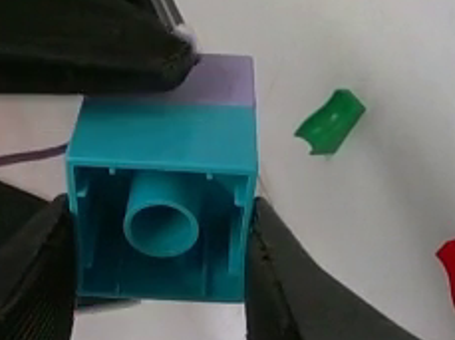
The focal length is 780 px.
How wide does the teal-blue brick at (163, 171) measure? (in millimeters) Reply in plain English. The span of the teal-blue brick at (163, 171) from edge to edge is 31 millimeters.
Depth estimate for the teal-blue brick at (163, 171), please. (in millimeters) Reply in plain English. The range from the camera to the teal-blue brick at (163, 171) is 134 millimeters.
